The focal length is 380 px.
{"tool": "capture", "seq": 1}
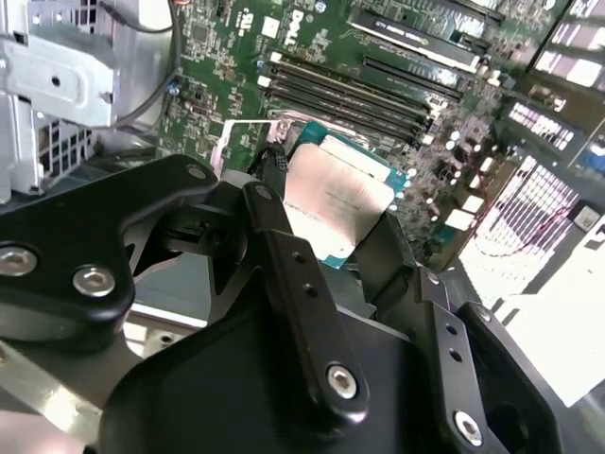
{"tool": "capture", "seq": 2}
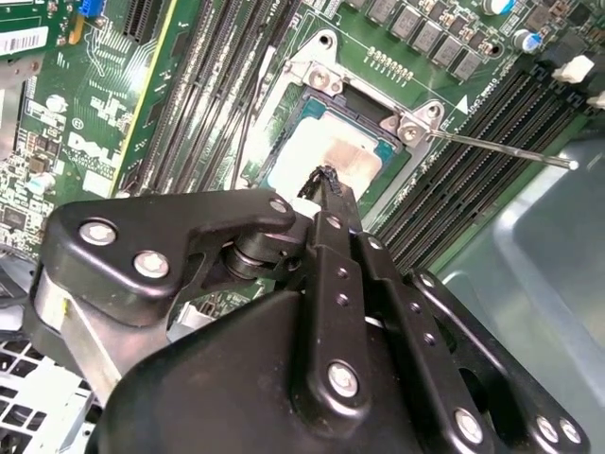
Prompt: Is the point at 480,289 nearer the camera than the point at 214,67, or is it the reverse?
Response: point at 214,67

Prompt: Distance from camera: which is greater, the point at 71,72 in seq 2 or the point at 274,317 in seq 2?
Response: point at 71,72 in seq 2

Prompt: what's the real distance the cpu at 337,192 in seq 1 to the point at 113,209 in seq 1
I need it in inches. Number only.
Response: 3.4

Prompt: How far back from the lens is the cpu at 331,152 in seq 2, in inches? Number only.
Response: 6.7

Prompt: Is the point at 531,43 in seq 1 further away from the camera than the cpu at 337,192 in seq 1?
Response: Yes.

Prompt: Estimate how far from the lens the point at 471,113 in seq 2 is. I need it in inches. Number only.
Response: 6.5

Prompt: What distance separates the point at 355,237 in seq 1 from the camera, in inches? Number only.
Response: 6.3

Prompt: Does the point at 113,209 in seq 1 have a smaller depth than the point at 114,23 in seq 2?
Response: Yes.

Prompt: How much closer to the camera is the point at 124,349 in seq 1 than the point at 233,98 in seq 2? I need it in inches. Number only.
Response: 3.8

